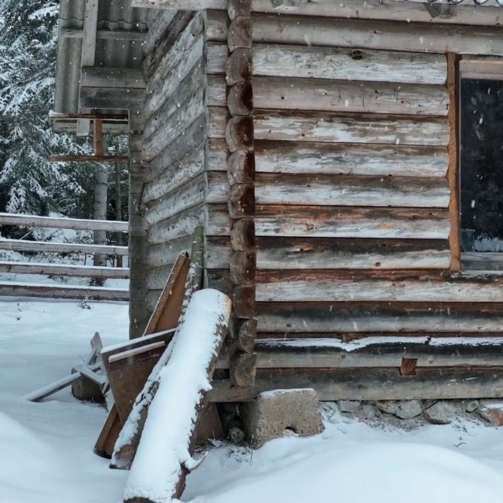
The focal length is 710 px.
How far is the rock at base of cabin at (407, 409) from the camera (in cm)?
559.8
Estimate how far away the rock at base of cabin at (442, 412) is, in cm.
561.7
